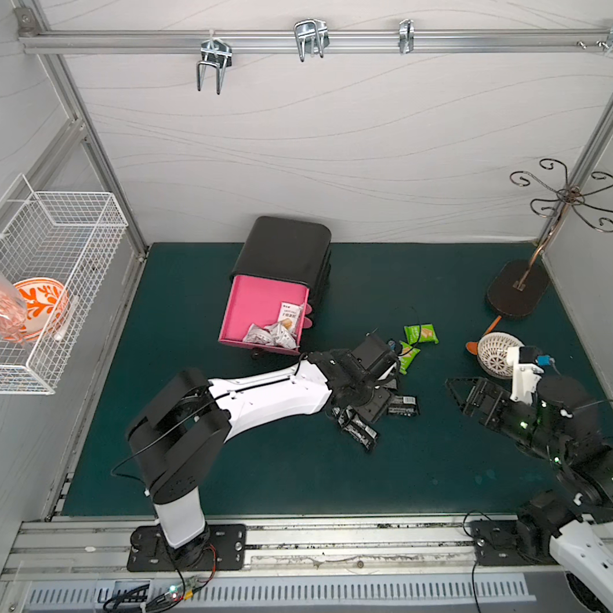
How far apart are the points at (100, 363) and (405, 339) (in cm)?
75.7
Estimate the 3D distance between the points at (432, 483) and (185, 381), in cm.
56.9
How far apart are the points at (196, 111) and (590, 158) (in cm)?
94.4
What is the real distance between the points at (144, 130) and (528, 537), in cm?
111.2
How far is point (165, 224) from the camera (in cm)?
122.4
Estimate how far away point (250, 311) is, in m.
0.939
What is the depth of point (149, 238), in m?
1.252
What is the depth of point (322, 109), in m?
0.955
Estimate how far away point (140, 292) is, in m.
1.141
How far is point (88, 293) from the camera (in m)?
0.700
